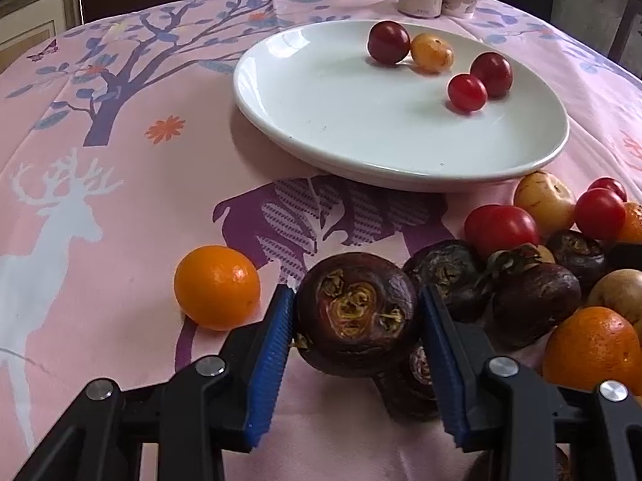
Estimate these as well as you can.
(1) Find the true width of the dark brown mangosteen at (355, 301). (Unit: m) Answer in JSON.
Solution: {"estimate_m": 0.035}
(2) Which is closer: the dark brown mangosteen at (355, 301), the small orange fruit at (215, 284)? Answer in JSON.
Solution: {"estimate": "dark brown mangosteen"}
